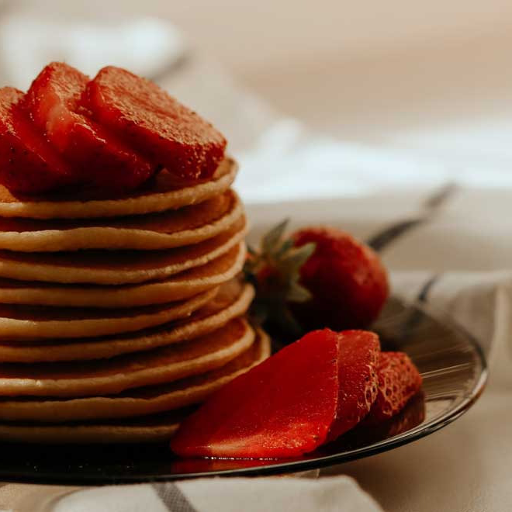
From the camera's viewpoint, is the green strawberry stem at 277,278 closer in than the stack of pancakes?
no
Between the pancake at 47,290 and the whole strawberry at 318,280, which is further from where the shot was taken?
the whole strawberry
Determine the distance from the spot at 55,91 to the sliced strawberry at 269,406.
9.4 centimeters
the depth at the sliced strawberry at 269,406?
37.1 centimeters
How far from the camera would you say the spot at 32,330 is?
36.8 centimeters
